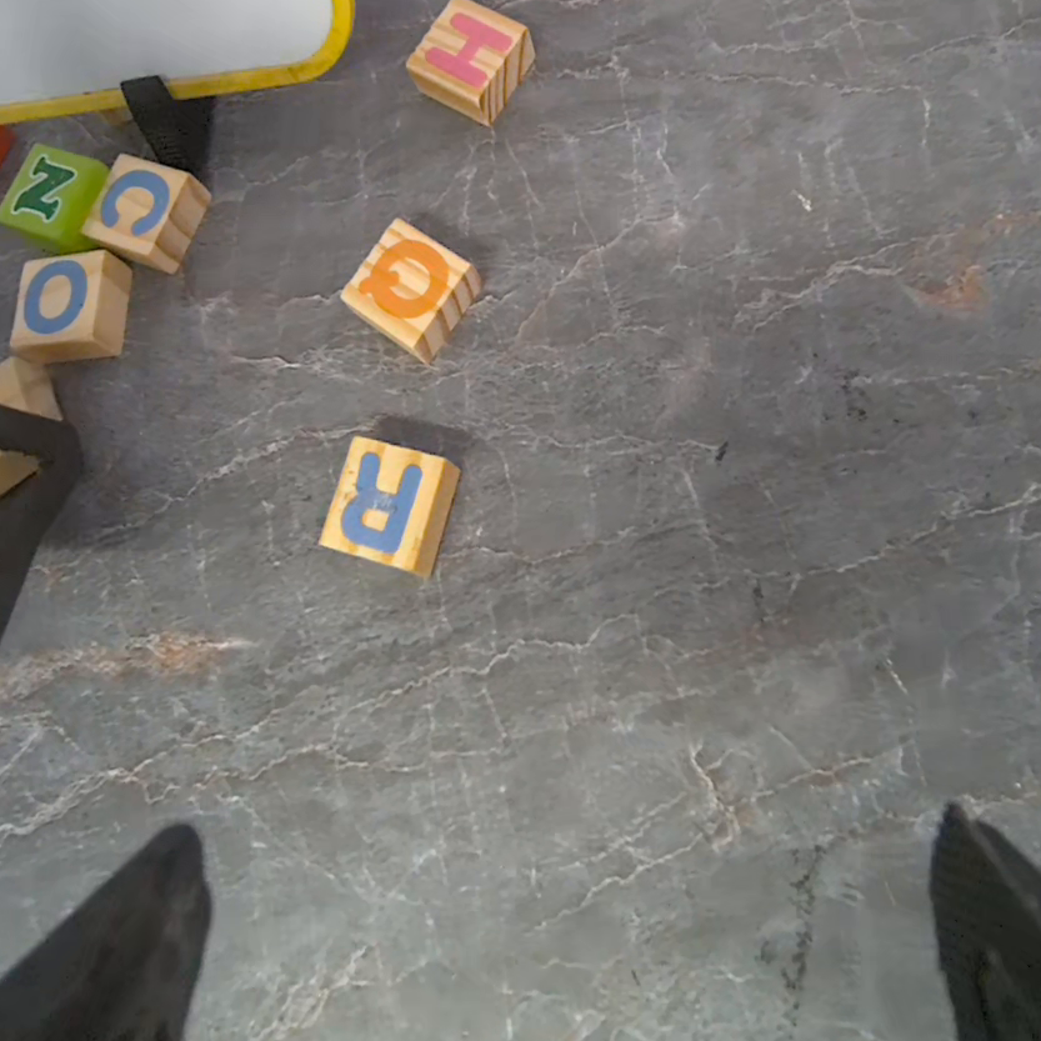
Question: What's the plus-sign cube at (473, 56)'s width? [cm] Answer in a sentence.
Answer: The plus-sign cube at (473, 56) is approximately 3.4 centimetres in width.

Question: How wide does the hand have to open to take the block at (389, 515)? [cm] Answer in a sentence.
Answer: The block at (389, 515) measures 3.2 centimetres across.

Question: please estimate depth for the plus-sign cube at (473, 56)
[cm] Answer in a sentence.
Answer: The plus-sign cube at (473, 56) sits 26.9 centimetres from the camera.

